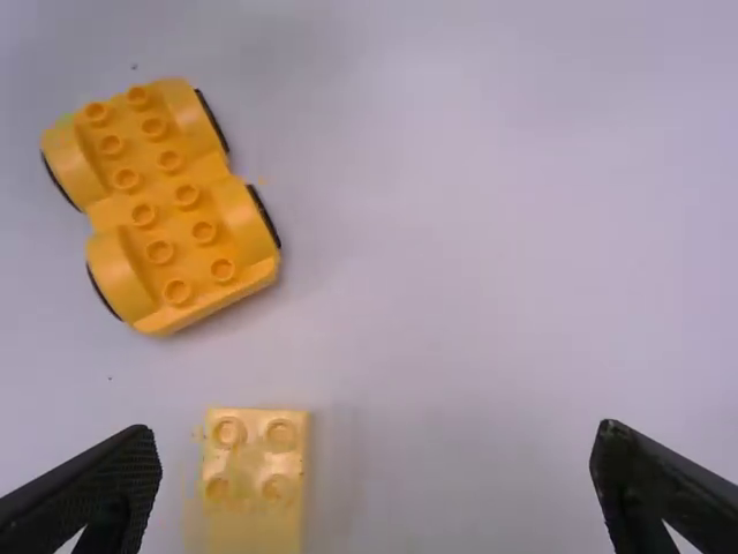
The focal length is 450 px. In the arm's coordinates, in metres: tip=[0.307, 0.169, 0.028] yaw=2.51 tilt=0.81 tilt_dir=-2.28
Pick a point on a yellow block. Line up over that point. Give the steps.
Yellow block: pixel (251, 478)
Going straight down, the gripper lands at: (360, 448)
Gap right in the image ≈ -0.034 m
Gap up in the image ≈ -0.008 m
Image right, in the arm's axes = (cos(yaw), sin(yaw)) = (cos(2.51), sin(2.51)) = (-0.807, 0.590)
Image up, in the arm's axes = (-sin(yaw), cos(yaw)) = (-0.590, -0.807)
Move = gap right × image right + gap up × image up = -0.034 × (-0.807, 0.590) + (-0.008) × (-0.590, -0.807) = (0.032, -0.014) m
Target = tip + move = (0.307, 0.169) + (0.032, -0.014) = (0.339, 0.155) m
Distance to move = √(0.032² + (-0.014)²) = 0.035 m
Already lined up (within 0.02 m)? 0.035 ≥ 0.02, so no
